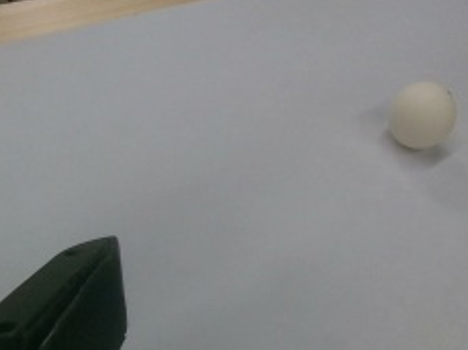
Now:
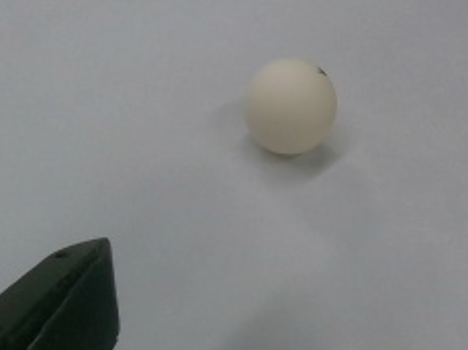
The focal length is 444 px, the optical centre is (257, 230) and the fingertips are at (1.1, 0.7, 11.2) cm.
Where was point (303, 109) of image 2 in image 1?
[434, 117]
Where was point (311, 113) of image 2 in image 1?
[439, 120]
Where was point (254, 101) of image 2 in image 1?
[398, 108]
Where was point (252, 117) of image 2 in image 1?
[395, 119]
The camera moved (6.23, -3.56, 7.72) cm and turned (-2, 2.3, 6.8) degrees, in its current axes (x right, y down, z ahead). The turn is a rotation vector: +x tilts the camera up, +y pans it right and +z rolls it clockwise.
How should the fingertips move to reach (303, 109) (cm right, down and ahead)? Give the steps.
In image 1: (434, 117)
Lens distortion: small
Without the rotation = (434, 117) rotated by (2, -2.3, -6.8) degrees = (400, 83)
Parallax in x = 400 - 303 = 97 px
Pixels from centre = 400 - 257 = 143 px
Depth = (focal length * move right - pixels from centre * move ahead) / parallax = (444 * 6.23 - 143 * 7.72) / 97 = (2766.12 - 1103.96) / 97 = 1662.16 / 97 = 17.1 cm
Right of the camera = (x - centre x) * depth / focal length = (303 - 257) * 17.1 / 444 = 1.8 cm
Down from the camera = (y - centre y) * depth / focal length = (109 - 230) * 17.1 / 444 = -4.7 cm
From the fingertips = (right, down, depth) - fingertips = (1.8, -4.7, 17.1) - (1.1, 0.7, 11.2) = (0.7, -5.4, 5.9) cm
If I closed now, would that point be between the fingertips? no
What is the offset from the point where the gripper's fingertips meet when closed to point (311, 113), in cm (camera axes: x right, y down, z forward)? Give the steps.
In image 1: (439, 120)
Lens distortion: small
Without the rotation = (439, 120) rotated by (2, -2.3, -6.8) degrees = (405, 85)
Parallax in x = 405 - 311 = 94 px
Pixels from centre = 405 - 257 = 148 px
Depth = (focal length * move right - pixels from centre * move ahead) / parallax = (444 * 6.23 - 148 * 7.72) / 94 = (2766.12 - 1142.56) / 94 = 1623.56 / 94 = 17.3 cm
Right of the camera = (x - centre x) * depth / focal length = (311 - 257) * 17.3 / 444 = 2.1 cm
Down from the camera = (y - centre y) * depth / focal length = (113 - 230) * 17.3 / 444 = -4.6 cm
From the fingertips = (right, down, depth) - fingertips = (2.1, -4.6, 17.3) - (1.1, 0.7, 11.2) = (1.0, -5.3, 6.1) cm
If I closed now, would that point be between the fingertips? no
